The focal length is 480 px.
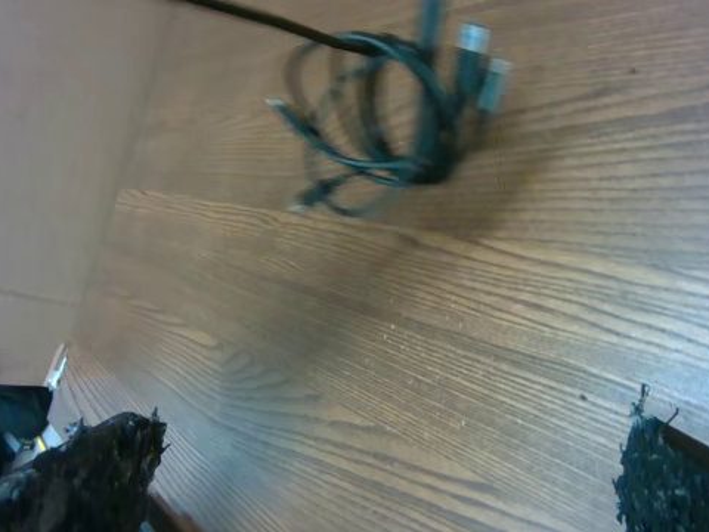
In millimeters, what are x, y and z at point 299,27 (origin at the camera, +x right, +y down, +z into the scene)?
(-65, -286, 579)

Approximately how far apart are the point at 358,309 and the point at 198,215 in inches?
13.49

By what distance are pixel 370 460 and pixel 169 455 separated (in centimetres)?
31.8

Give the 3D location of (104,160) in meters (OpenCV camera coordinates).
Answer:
(-0.446, -0.190, 0.895)

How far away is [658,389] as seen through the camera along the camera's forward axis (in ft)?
0.843

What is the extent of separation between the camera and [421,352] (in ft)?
1.225

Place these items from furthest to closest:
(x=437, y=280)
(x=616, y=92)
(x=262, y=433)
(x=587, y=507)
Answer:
(x=262, y=433)
(x=437, y=280)
(x=616, y=92)
(x=587, y=507)

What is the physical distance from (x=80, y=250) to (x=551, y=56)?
84.6cm

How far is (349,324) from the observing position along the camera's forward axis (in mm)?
433

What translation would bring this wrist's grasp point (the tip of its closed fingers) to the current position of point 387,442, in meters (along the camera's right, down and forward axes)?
(0.019, 0.105, 0.282)

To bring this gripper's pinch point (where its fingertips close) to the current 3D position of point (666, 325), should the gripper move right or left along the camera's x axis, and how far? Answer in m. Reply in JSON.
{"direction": "right", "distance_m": 0.172}

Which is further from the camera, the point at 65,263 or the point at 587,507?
the point at 65,263

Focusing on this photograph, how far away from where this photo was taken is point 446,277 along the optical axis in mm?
372

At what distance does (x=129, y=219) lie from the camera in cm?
83.8

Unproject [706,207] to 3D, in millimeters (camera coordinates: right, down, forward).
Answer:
(204, -34, 259)

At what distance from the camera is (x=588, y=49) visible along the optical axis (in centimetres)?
33.2

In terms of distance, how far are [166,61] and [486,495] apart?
0.896 meters

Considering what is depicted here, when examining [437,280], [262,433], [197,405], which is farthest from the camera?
[197,405]

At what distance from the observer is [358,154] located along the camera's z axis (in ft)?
1.568

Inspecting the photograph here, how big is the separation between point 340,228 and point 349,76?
17.4 cm

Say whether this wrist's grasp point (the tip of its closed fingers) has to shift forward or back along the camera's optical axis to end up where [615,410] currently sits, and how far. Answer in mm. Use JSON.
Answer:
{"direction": "forward", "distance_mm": 175}

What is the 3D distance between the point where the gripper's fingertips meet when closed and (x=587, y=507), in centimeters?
24.1

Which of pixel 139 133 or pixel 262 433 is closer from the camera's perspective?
pixel 262 433

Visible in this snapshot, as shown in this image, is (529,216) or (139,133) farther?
(139,133)

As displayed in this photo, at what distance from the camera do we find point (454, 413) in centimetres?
34.2

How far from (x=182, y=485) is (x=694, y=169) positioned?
577 millimetres

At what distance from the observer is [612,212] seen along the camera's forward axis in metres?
0.295
